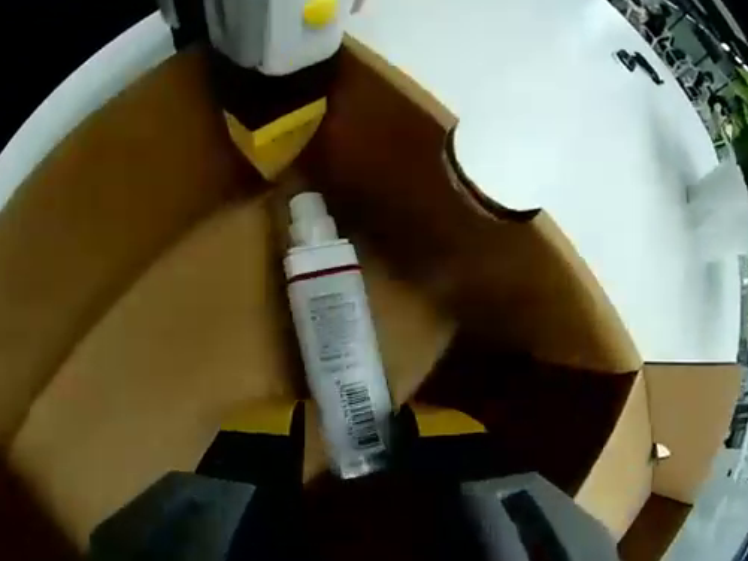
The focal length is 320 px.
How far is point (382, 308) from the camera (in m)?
0.149
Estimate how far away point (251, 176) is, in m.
0.145
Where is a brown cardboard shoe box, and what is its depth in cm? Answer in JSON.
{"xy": [118, 317], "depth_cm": 12.9}
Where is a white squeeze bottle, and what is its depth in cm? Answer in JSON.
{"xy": [324, 279], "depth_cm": 12.3}
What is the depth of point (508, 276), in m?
0.091
